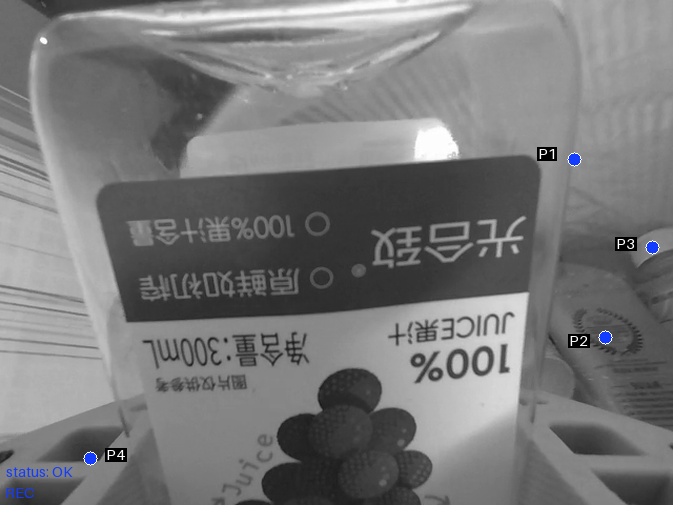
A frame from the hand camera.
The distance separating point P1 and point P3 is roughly 9.0 cm.
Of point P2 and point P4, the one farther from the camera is point P2.
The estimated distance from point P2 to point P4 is 19.8 cm.
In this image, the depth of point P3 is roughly 22.7 cm.
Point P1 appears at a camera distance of 18.6 cm.
